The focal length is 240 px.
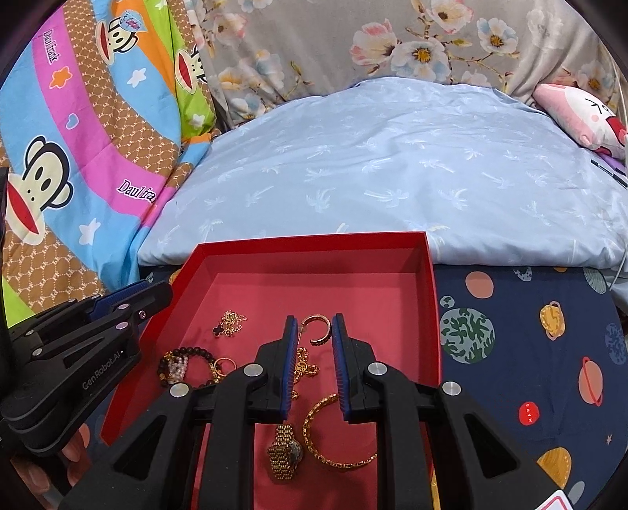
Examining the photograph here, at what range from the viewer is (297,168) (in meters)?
0.365

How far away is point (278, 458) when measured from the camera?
115 millimetres

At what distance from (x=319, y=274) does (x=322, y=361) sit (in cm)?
9.2

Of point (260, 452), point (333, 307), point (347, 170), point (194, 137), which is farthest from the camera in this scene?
point (194, 137)

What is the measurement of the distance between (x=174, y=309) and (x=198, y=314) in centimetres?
3.3

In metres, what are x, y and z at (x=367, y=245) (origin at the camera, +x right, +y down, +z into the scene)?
(0.045, -0.016, 0.206)

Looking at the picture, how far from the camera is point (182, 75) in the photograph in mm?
548

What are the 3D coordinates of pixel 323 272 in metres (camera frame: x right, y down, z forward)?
(0.008, 0.009, 0.242)

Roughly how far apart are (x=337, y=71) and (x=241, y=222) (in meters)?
0.794

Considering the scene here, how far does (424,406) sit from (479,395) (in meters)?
0.114

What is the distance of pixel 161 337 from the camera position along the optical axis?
199mm

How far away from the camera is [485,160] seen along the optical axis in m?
0.283

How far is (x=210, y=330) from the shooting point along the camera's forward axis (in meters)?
0.228

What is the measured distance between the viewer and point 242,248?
0.802ft

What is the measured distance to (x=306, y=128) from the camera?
545mm

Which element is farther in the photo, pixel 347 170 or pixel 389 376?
pixel 347 170

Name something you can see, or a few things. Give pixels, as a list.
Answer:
- gold open ring [319,328]

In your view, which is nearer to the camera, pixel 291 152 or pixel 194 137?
pixel 291 152
